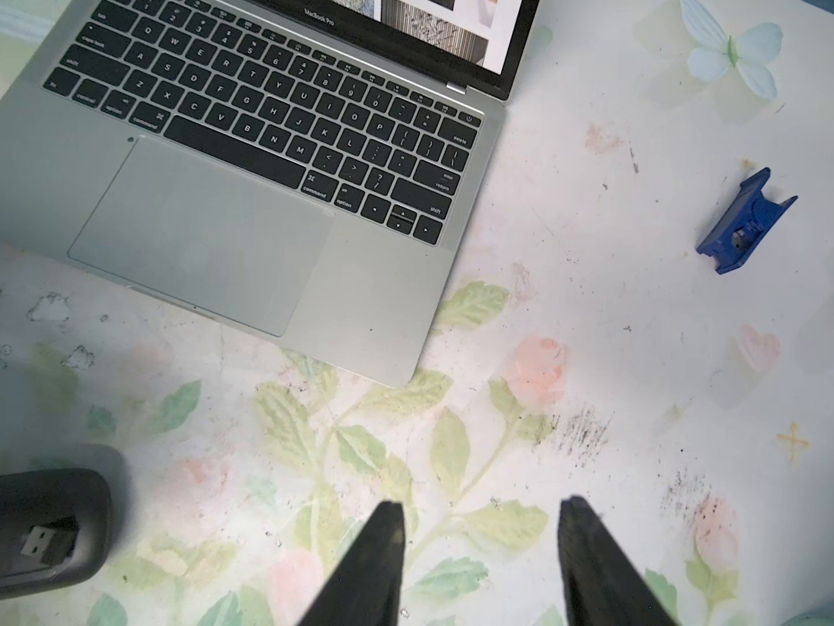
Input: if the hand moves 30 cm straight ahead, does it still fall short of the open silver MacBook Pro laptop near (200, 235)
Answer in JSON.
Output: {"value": false}
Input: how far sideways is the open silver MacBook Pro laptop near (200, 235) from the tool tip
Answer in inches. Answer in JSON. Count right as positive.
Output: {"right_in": -7.2}
